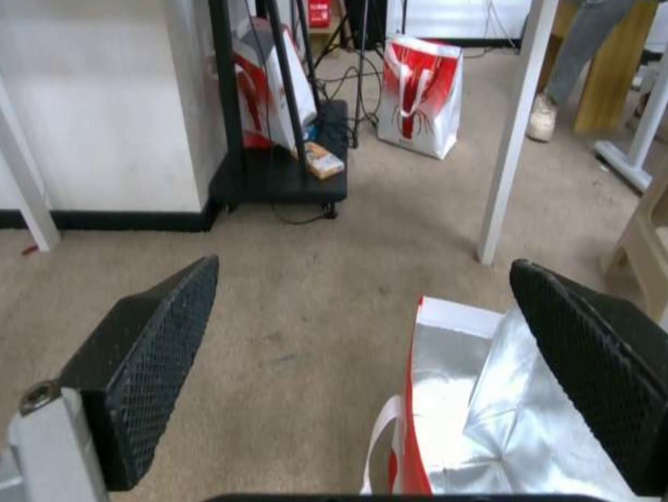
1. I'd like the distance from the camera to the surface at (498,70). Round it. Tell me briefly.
Along the camera's viewing axis, the surface at (498,70) is 91 inches out.
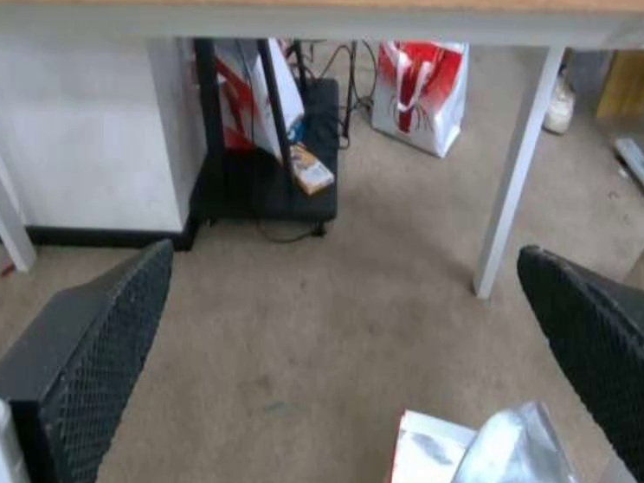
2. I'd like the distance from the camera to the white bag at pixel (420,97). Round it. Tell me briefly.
Along the camera's viewing axis, the white bag at pixel (420,97) is 56 inches out.
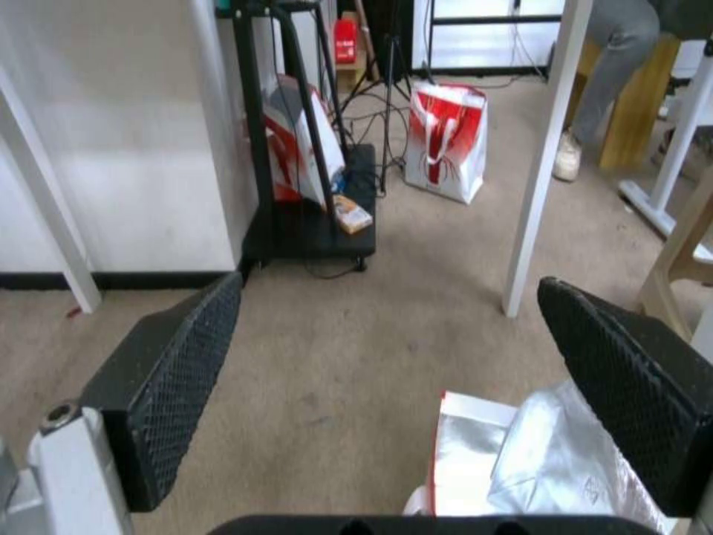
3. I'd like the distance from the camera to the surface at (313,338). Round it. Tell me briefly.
Along the camera's viewing axis, the surface at (313,338) is 38 inches out.
